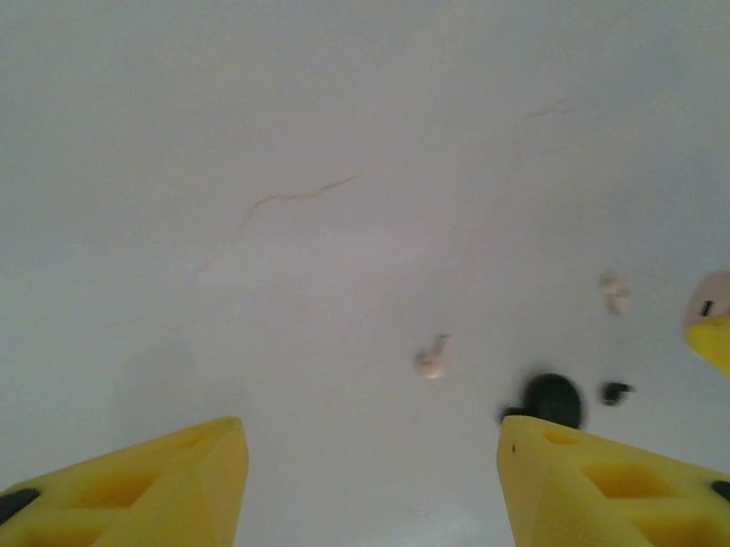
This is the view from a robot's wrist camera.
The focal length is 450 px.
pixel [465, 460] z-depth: 29.8 centimetres
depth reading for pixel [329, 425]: 26.5 centimetres
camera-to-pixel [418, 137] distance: 33.1 centimetres
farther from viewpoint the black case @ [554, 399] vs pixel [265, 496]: the black case @ [554, 399]
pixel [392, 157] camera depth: 31.9 centimetres
